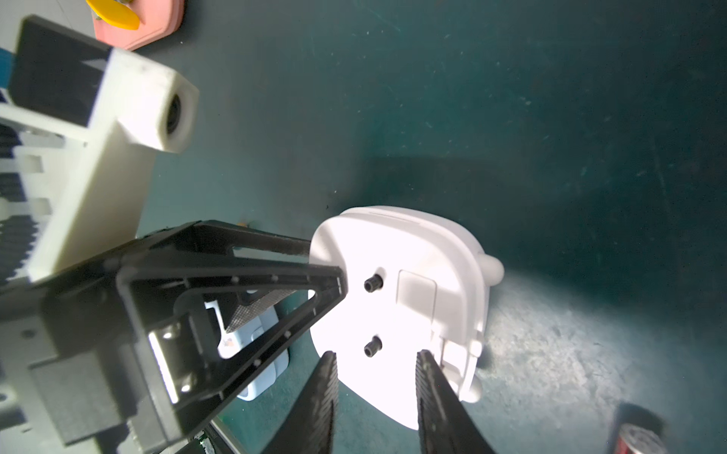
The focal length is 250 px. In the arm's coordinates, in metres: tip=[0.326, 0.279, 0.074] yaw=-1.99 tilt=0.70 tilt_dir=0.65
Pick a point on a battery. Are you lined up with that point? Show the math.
Battery: pixel (640, 439)
Going straight down, the gripper lands at: (404, 335)
Error right in the picture: about 0.083 m
Error up in the picture: about -0.027 m
Picture right, in the arm's axes = (cos(yaw), sin(yaw)) = (cos(-1.99), sin(-1.99)) = (-0.407, -0.913)
Picture up, in the arm's axes = (-sin(yaw), cos(yaw)) = (0.913, -0.407)
Move = error right * picture right + error up * picture up = 0.083 * (-0.407, -0.913) + (-0.027) * (0.913, -0.407) = (-0.058, -0.065) m
Target = tip + move = (0.326, 0.279) + (-0.058, -0.065) = (0.268, 0.214) m
Distance to move = sqrt((-0.058)^2 + (-0.065)^2) = 0.087 m
Lined up (within 0.02 m)? 0.087 >= 0.02, so no
